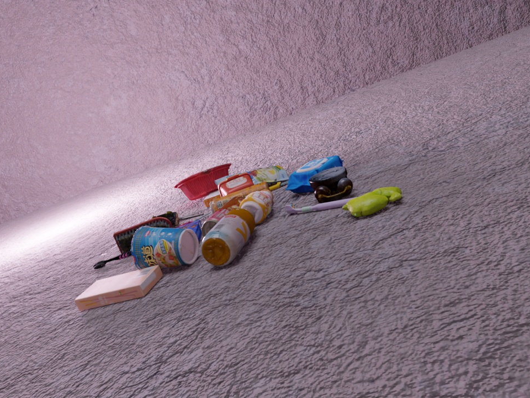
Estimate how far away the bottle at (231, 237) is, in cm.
98.3
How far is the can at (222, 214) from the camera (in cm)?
111.7
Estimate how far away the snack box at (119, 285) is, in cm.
98.7
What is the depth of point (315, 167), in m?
1.202
